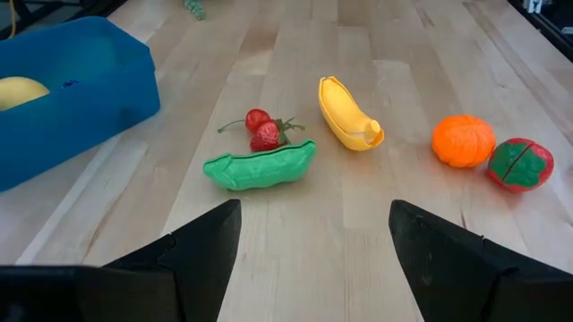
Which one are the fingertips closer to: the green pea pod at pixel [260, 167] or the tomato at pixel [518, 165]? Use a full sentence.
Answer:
Between the green pea pod at pixel [260, 167] and the tomato at pixel [518, 165], the closer to the fingers is the green pea pod.
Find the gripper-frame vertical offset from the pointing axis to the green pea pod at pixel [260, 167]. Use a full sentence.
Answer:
The up/down offset of the green pea pod at pixel [260, 167] from the tool axis, in the end effector's frame, is 2.6 cm down.
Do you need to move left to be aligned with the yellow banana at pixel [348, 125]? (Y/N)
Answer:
N
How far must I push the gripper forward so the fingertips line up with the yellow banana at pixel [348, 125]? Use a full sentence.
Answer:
Looking down the gripper's axis, the fingertips are behind the yellow banana at pixel [348, 125] by 15.9 cm.
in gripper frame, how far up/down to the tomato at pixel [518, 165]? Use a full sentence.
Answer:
In the gripper frame, the vertical correction needed to align with the tomato at pixel [518, 165] is 2.4 cm down.
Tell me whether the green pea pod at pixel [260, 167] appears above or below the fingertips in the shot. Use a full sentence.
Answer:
In the shot, the green pea pod at pixel [260, 167] is above the fingertips.
